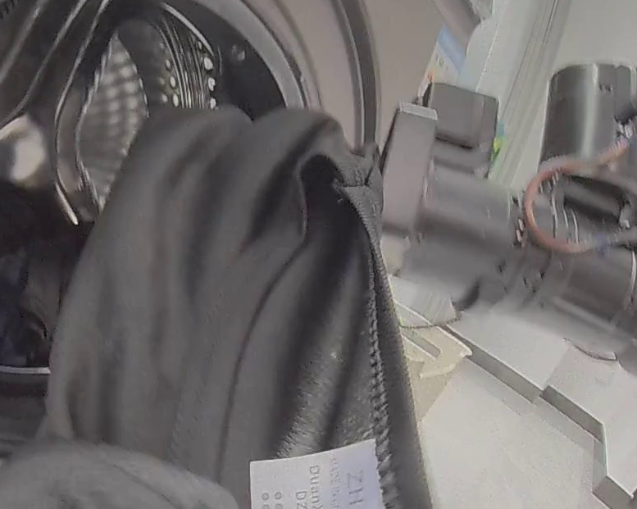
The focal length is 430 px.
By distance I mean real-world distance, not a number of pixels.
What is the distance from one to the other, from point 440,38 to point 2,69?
1.365ft

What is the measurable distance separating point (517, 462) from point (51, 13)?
1770 mm

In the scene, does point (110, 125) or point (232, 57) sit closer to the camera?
point (232, 57)

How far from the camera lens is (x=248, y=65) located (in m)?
0.27

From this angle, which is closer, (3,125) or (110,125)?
(3,125)

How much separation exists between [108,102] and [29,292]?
0.27 m

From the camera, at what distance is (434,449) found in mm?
1216

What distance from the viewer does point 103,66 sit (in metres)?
0.44

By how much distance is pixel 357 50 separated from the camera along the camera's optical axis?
308 millimetres

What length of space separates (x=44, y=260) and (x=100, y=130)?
203mm

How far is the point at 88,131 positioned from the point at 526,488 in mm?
1553

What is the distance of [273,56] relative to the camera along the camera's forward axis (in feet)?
0.84

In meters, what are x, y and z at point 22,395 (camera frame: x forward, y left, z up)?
(0.253, 0.218, -0.101)

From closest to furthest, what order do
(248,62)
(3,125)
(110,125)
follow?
(248,62), (3,125), (110,125)

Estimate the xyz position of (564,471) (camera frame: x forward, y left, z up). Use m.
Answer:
(1.579, -1.073, -0.819)

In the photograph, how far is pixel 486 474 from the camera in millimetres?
1220

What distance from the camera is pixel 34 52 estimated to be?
0.37 meters

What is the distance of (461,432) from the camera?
144.9 centimetres

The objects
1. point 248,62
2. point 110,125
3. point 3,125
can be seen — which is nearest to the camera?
point 248,62

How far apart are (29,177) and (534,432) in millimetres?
2157

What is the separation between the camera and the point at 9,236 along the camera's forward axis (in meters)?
0.41

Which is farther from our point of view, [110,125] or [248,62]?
[110,125]

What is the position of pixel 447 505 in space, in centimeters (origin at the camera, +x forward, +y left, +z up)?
(96.0, -35.4, -59.4)
